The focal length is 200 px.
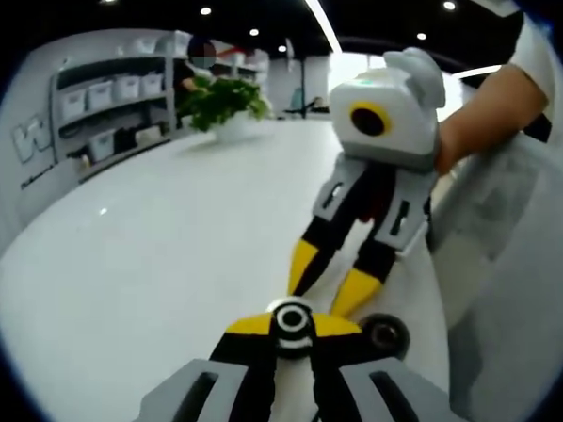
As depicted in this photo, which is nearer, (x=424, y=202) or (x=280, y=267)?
(x=424, y=202)

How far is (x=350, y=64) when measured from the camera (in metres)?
3.58

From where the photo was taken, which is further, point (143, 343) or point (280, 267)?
point (280, 267)

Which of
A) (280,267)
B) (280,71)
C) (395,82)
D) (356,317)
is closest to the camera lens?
(395,82)

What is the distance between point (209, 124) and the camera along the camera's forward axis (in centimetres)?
68.9

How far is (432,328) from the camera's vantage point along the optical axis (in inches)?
4.24

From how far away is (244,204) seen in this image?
296 mm

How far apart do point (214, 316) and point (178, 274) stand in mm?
66

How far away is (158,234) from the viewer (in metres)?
0.24

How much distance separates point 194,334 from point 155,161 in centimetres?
71.3

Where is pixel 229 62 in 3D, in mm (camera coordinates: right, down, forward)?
(-852, -2384, 2490)

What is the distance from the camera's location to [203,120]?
67.3 cm

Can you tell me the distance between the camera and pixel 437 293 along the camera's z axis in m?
0.14

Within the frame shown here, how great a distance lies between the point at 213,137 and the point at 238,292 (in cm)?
94.6

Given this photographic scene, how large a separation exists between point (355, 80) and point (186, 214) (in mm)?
273

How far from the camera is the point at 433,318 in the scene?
115 mm

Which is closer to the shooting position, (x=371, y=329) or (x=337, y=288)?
(x=371, y=329)

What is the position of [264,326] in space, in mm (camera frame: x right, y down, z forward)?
(-9, 58, 89)

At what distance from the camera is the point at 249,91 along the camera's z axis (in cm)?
63.7

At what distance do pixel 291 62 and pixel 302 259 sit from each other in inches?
86.42

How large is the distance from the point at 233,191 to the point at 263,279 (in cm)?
20.3

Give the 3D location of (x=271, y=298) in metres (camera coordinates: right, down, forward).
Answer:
(-0.009, 0.072, 0.154)

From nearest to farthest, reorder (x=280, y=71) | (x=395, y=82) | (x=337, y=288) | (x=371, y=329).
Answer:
(x=395, y=82) < (x=371, y=329) < (x=337, y=288) < (x=280, y=71)
